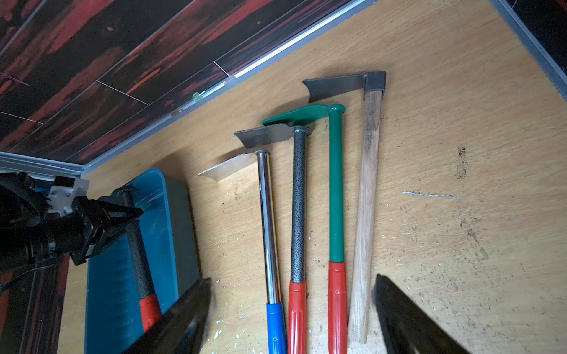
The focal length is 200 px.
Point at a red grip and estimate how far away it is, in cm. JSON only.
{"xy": [337, 272], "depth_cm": 27.8}
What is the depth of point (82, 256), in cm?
32.6
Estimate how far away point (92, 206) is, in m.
0.322
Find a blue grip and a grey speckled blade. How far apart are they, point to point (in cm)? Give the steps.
Blue grip: at (276, 323), depth: about 29.8 cm
Grey speckled blade: at (276, 133), depth: about 35.2 cm
Offset across the image: about 27.8 cm
Depth offset = 35.2 - 29.8 = 5.4 cm
Total distance = sqrt(offset across the image^2 + depth offset^2) = sqrt(27.8^2 + 5.4^2) = 28.3 cm
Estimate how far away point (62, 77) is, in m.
0.401
